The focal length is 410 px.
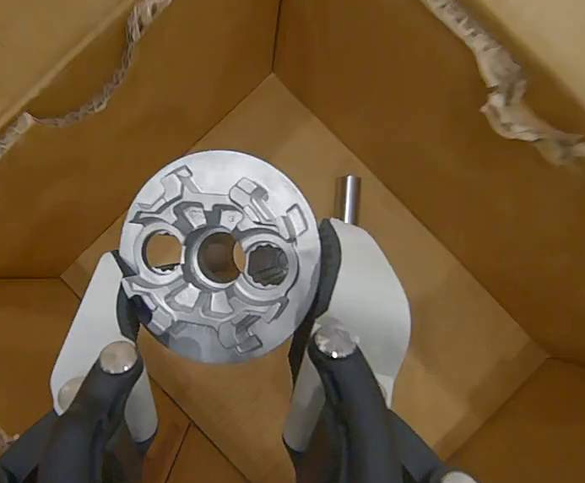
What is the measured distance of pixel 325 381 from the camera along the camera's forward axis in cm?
8.4

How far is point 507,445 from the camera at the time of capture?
10.93 inches

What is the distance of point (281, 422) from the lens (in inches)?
11.38

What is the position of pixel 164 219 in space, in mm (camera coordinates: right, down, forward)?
(-36, -5, 111)

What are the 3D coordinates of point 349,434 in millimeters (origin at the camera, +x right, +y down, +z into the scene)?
(10, 34, 73)

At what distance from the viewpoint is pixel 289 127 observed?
303 millimetres

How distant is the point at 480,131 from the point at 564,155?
35mm

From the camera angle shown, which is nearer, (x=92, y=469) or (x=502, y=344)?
(x=92, y=469)

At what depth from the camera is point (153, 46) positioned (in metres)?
0.166

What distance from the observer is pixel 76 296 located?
10.94 inches

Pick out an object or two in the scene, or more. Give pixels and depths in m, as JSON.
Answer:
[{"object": "steel rod", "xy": [349, 198], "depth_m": 0.291}, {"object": "metal disc", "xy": [180, 318], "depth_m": 0.109}, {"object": "open cardboard box", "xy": [469, 42], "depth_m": 0.154}]

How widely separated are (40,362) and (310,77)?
0.738 ft

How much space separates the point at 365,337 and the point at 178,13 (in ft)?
0.480

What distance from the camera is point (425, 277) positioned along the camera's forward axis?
306 millimetres

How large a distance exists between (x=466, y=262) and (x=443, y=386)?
88mm

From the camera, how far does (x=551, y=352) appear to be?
30.3 centimetres

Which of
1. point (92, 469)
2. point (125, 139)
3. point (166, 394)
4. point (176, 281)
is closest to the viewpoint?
point (92, 469)

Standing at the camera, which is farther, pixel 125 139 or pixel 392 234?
pixel 392 234
